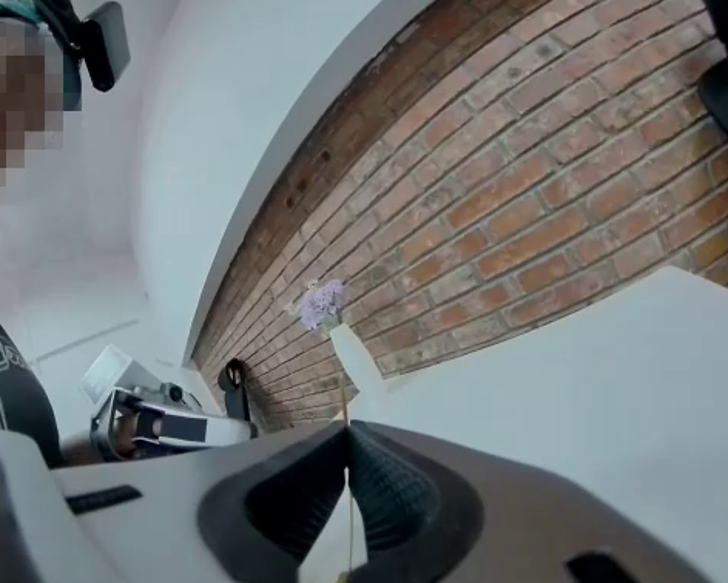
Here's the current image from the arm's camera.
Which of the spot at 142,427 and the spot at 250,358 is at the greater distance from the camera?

the spot at 250,358

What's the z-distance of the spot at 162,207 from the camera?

approx. 43.2 inches

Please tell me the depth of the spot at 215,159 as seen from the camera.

approx. 26.0 inches

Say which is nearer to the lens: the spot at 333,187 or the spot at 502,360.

the spot at 502,360

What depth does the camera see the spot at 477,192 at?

approx. 17.2 inches

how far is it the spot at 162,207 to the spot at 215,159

approx. 32.7 inches

